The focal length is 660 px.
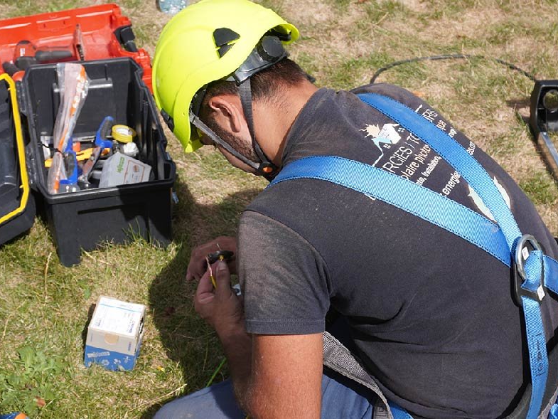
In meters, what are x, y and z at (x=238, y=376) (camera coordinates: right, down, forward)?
(-0.14, 0.58, 2.29)

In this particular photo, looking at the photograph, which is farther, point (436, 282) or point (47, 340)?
point (47, 340)

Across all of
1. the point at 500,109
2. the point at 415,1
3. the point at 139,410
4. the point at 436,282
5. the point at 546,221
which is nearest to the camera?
the point at 436,282

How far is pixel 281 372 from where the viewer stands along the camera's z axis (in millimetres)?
1933

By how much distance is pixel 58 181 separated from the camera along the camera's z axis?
12.3ft

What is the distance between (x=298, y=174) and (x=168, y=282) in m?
1.92

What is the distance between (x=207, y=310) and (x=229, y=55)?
37.3 inches

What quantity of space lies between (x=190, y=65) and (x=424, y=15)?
4.33 m

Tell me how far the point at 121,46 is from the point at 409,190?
12.2 ft

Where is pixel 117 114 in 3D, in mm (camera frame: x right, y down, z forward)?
(-1060, -626, 4351)

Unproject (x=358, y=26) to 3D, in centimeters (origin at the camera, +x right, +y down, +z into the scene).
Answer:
(70, -161, 583)

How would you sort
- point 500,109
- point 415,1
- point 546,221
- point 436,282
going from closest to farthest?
point 436,282 → point 546,221 → point 500,109 → point 415,1

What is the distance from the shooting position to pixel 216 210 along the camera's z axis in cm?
414

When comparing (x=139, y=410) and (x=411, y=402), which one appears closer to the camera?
(x=411, y=402)

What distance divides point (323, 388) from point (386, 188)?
37.4 inches

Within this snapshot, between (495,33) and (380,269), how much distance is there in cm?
459

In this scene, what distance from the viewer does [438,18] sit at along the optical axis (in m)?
6.02

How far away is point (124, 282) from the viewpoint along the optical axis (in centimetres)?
362

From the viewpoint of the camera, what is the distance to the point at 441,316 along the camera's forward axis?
1926mm

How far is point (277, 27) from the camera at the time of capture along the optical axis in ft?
7.81

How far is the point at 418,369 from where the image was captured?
2.04 metres

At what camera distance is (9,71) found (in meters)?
4.62

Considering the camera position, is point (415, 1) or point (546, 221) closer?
point (546, 221)
